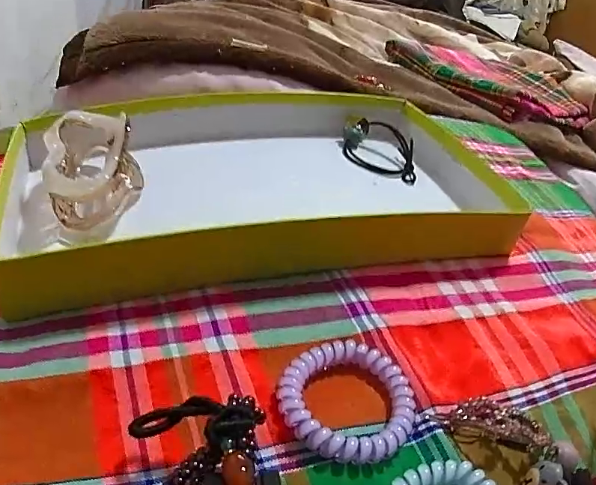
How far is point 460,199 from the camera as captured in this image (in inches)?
11.79

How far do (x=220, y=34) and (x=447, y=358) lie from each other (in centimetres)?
46.2

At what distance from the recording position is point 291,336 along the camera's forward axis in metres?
0.181

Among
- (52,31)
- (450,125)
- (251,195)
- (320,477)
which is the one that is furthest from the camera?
(52,31)

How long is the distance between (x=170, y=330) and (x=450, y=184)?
22.2 centimetres

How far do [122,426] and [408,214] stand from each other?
0.152 metres

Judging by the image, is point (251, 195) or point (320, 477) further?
point (251, 195)

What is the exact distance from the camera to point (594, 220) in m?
0.346

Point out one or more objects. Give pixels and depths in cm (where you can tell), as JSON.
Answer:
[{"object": "dark beaded strand", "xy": [219, 444]}, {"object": "black hair tie", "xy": [385, 146]}, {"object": "yellow-green box", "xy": [251, 247], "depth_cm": 19.0}, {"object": "small bear", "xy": [555, 483], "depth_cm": 12.9}, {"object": "purple spiral hair tie", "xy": [346, 405]}]

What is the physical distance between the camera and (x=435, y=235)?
227mm

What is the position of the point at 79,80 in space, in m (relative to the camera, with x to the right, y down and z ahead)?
(-0.238, -0.202, 0.470)

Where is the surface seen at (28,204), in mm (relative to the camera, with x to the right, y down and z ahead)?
(-150, -30, 233)

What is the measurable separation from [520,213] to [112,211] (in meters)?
0.215

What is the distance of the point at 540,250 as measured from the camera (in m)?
0.276

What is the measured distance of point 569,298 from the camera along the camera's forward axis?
0.799 feet

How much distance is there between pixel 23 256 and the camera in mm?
151

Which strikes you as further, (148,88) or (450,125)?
(148,88)

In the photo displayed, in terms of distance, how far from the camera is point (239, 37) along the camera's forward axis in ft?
1.684
